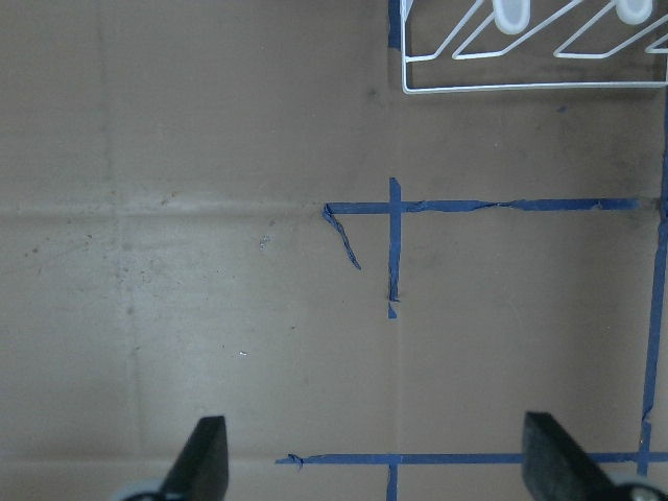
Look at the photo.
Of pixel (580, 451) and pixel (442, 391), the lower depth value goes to pixel (580, 451).
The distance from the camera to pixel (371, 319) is 44.7 centimetres.
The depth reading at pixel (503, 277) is 43.9 centimetres.
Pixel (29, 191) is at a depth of 43.5 centimetres.
